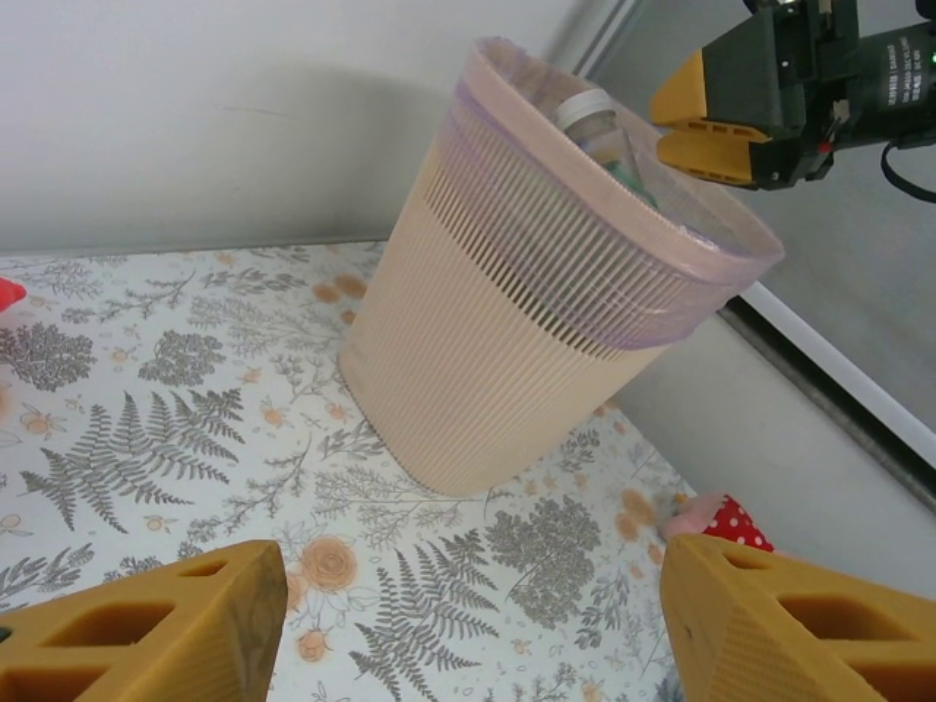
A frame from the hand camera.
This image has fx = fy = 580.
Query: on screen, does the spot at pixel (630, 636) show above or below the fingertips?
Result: The spot at pixel (630, 636) appears below the fingertips in the picture.
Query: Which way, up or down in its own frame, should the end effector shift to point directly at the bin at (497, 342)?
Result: The gripper should go down.
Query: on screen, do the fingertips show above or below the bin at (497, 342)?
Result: The fingertips appear below the bin at (497, 342) in the camera image.
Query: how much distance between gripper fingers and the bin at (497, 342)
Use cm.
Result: I'd put it at 29.8 centimetres.
